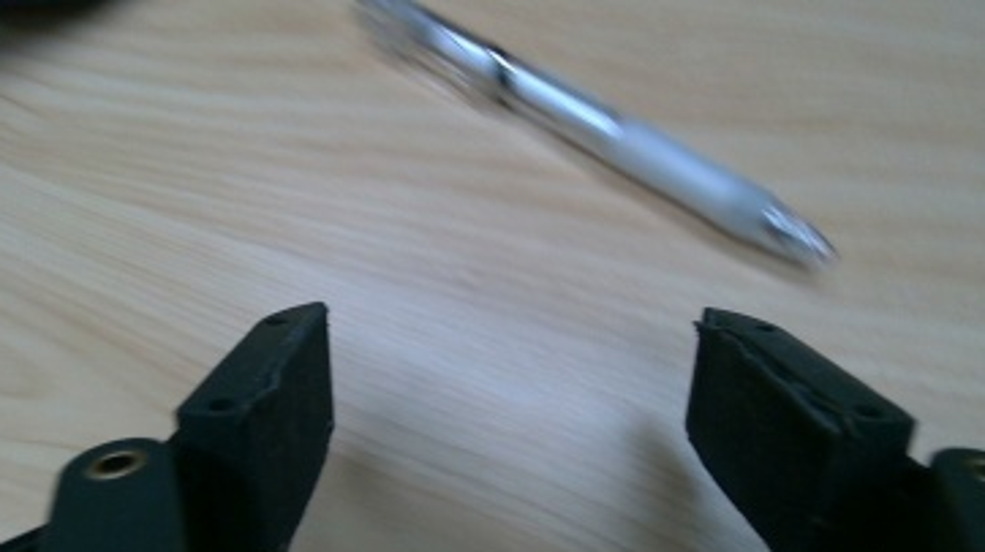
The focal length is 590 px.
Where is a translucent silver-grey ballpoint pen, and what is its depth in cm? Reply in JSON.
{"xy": [417, 33], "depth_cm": 16.7}
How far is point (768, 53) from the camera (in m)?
0.166
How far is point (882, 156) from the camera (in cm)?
14.6
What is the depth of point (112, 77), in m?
0.168
